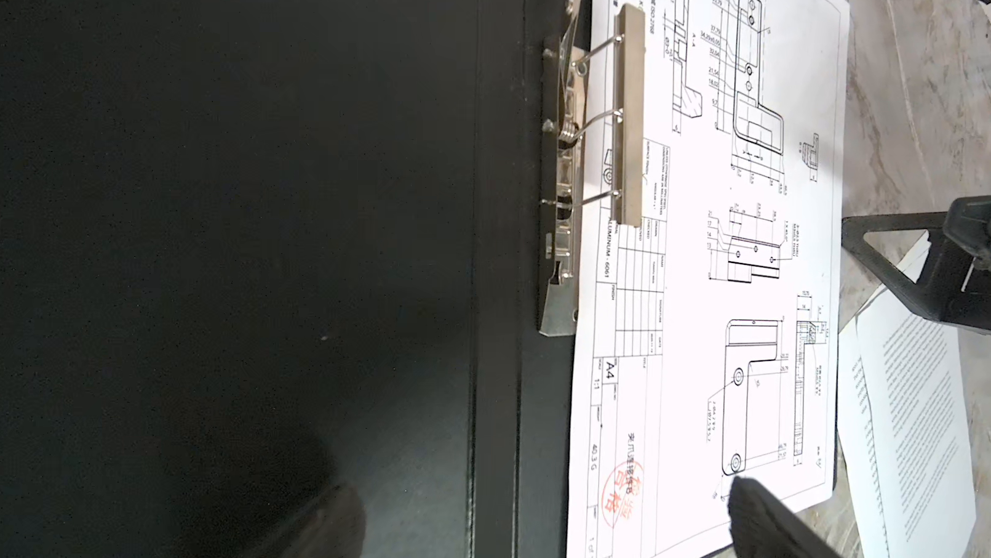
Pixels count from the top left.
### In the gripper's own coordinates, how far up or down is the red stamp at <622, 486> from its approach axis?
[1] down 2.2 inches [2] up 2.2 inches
1

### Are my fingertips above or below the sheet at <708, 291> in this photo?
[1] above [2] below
2

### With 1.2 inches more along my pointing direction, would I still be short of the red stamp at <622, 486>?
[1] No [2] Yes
2

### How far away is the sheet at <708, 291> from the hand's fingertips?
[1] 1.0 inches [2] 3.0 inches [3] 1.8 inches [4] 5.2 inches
4

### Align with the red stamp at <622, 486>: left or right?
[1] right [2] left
1

